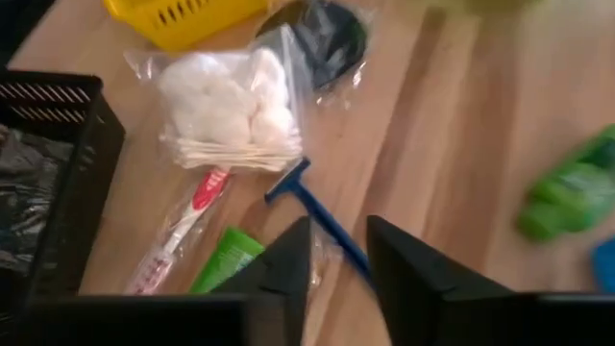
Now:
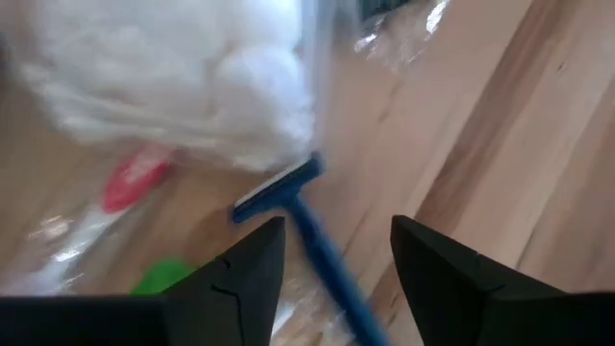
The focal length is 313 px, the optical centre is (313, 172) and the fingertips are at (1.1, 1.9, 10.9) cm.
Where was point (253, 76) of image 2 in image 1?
[269, 119]
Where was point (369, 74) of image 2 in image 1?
[327, 115]
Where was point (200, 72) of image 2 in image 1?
[246, 122]
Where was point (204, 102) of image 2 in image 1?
[249, 137]
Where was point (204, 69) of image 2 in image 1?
[247, 121]
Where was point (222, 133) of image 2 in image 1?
[257, 152]
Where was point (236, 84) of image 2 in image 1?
[262, 125]
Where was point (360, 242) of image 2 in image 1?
[340, 205]
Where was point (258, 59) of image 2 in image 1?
[270, 111]
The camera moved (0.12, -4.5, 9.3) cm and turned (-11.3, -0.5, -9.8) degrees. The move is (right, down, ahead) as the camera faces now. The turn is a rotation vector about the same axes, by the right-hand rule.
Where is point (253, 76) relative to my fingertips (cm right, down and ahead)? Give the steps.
Match in image 1: (269, 119)
Lens distortion: small
Without the rotation = (269, 119) rotated by (11.3, 0.5, 9.8) degrees = (285, 46)
Disparity in x = 285 - 253 = 32 px
Pixels from centre = 285 - 313 = -28 px
Depth = (focal length * move right - pixels from centre * move ahead) / disparity = (313 * 0.12 - (-28) * 9.3) / 32 = (37.56 - (-260.4)) / 32 = 297.96 / 32 = 9.3 cm
Right of the camera = (x - centre x) * depth / focal length = (253 - 313) * 9.3 / 313 = -1.8 cm
Down from the camera = (y - centre y) * depth / focal length = (76 - 172) * 9.3 / 313 = -2.9 cm
Offset = (right, down, depth) - fingertips = (-1.8, -2.9, 9.3) - (1.1, 1.9, 10.9) = (-2.9, -4.8, -1.6) cm
Between the fingers? no
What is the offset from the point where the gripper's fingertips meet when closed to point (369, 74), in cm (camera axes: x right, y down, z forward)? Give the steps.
Match in image 1: (327, 115)
Lens distortion: small
Without the rotation = (327, 115) rotated by (11.3, 0.5, 9.8) degrees = (346, 52)
Disparity in x = 346 - 369 = -23 px
Pixels from centre = 346 - 313 = 33 px
Depth = (focal length * move right - pixels from centre * move ahead) / disparity = (313 * 0.12 - 33 * 9.3) / (-23) = (37.56 - 306.9) / (-23) = -269.34 / (-23) = 11.7 cm
Right of the camera = (x - centre x) * depth / focal length = (369 - 313) * 11.7 / 313 = 2.1 cm
Down from the camera = (y - centre y) * depth / focal length = (74 - 172) * 11.7 / 313 = -3.7 cm
Offset = (right, down, depth) - fingertips = (2.1, -3.7, 11.7) - (1.1, 1.9, 10.9) = (1.0, -5.6, 0.8) cm
Between the fingers? no
